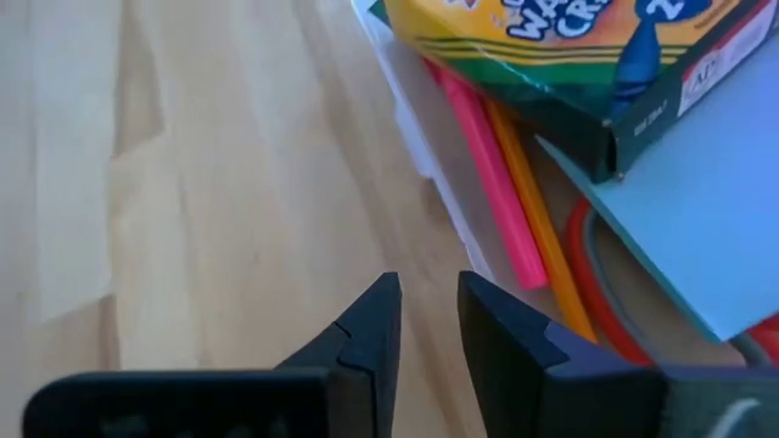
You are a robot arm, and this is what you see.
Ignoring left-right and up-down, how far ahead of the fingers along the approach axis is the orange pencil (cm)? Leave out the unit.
1.1
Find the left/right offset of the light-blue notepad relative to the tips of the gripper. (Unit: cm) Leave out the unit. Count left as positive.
-6.8
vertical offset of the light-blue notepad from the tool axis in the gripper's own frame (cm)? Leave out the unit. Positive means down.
-2.2
